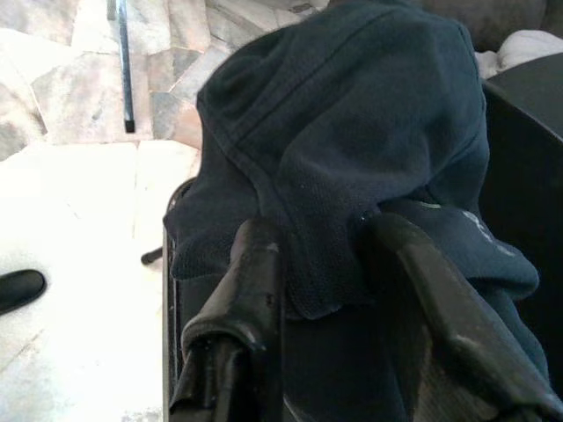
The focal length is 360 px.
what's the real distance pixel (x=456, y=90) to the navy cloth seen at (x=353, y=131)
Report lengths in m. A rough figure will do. approx. 0.04 m
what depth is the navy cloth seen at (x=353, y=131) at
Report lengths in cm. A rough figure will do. approx. 11 cm
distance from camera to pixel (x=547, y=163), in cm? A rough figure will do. approx. 28 cm
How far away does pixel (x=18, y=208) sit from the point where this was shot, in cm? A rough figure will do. approx. 74 cm
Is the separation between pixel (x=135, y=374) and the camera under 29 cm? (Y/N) N
